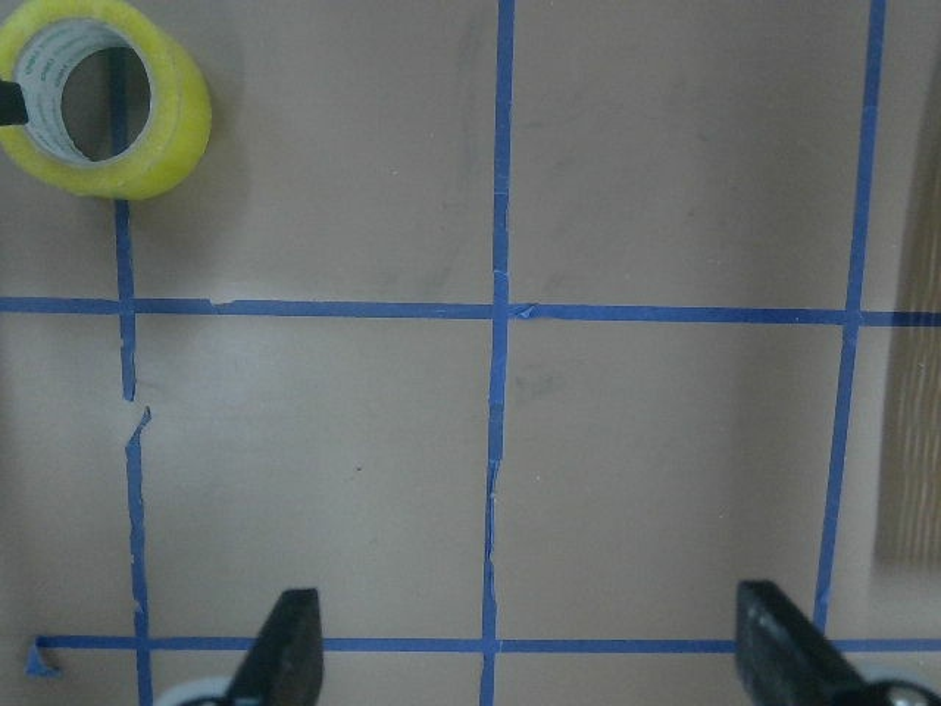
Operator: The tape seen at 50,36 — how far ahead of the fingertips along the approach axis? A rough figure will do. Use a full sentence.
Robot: The gripper's remaining advance to be level with the tape seen at 50,36 is 25 cm.
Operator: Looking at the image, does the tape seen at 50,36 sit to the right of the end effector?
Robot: Nope.
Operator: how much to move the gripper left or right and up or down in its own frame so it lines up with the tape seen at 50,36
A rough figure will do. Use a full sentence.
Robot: The sideways and vertical offset from the gripper's axis to the tape seen at 50,36 is 25 cm to the left and 21 cm up.
